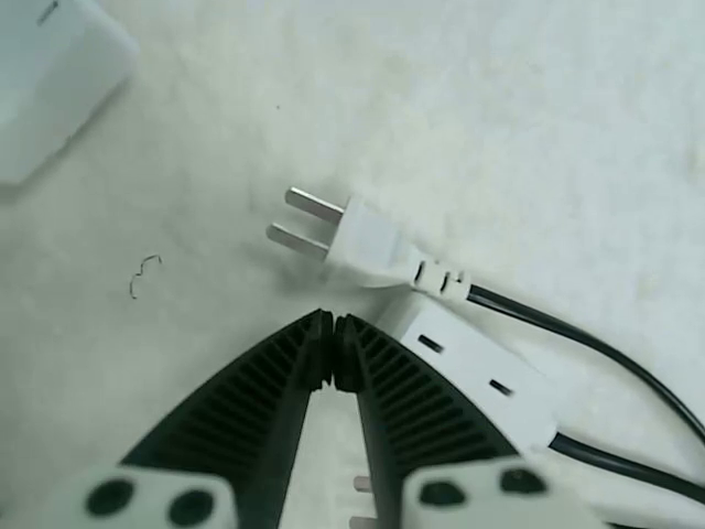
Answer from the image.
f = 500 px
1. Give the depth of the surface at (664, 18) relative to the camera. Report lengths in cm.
14.2 cm
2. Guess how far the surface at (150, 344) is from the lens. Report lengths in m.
0.143 m
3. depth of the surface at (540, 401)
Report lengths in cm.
13.5 cm
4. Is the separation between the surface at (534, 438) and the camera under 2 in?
no
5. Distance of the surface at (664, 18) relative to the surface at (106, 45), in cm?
15.2 cm
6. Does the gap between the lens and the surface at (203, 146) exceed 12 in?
no
